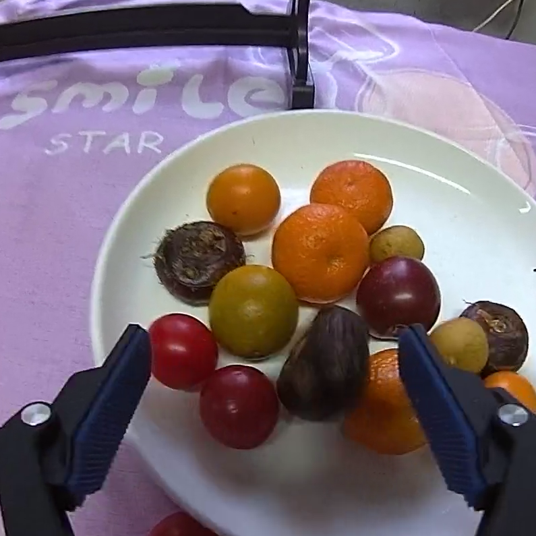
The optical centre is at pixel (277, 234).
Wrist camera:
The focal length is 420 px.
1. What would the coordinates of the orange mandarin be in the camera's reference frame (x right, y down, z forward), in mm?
(40, 67, 138)
